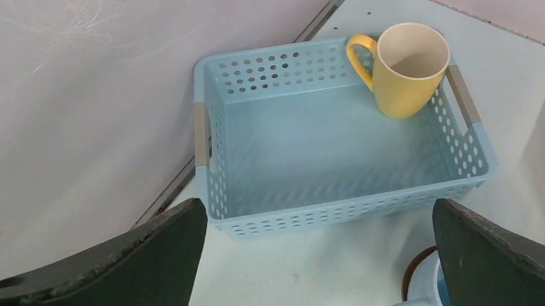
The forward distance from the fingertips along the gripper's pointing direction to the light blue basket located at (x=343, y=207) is 13.3 cm.
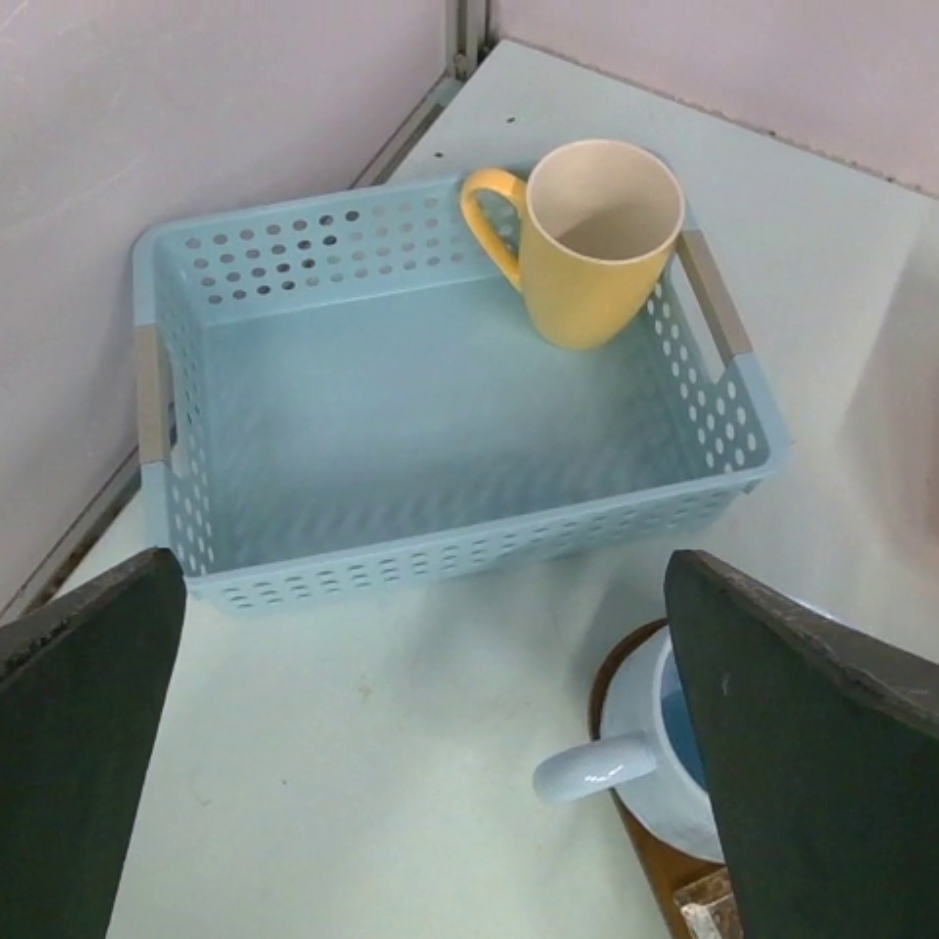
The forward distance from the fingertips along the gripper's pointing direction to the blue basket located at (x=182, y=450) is 19.9 cm.
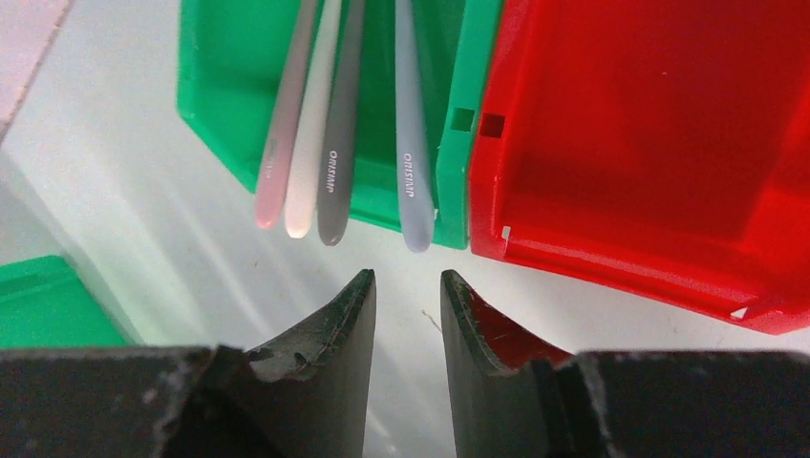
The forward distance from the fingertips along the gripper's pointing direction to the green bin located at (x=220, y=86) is 7.6 cm.
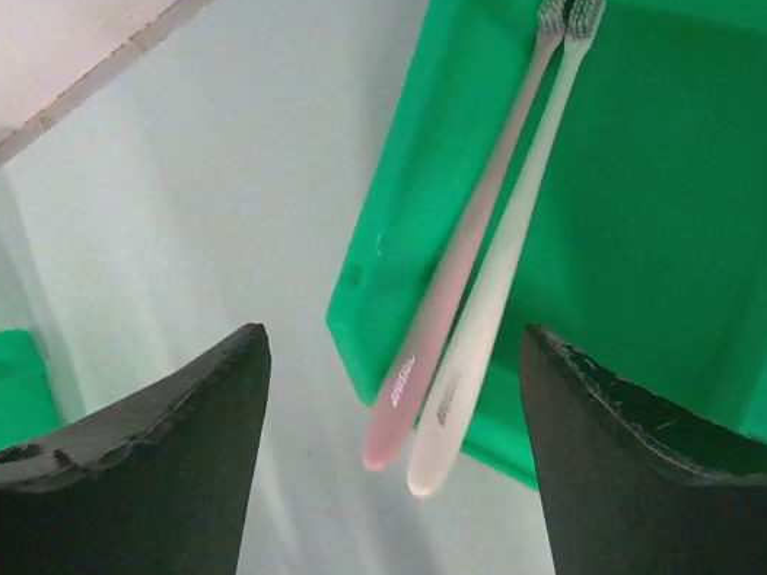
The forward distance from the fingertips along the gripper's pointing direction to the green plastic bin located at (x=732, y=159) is 7.8 cm.
